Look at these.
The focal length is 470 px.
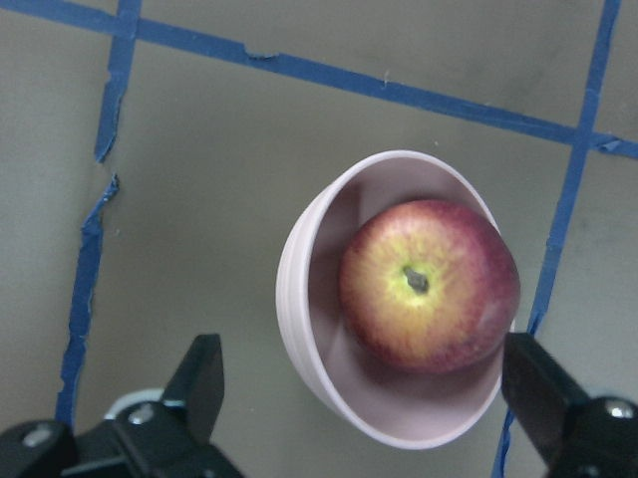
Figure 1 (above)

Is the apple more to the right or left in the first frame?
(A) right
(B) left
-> (A) right
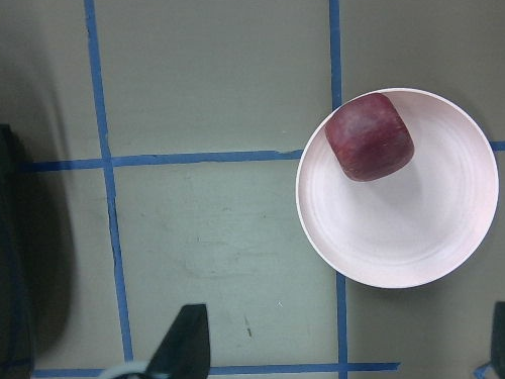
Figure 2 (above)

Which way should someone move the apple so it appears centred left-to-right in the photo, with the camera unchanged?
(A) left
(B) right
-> (A) left
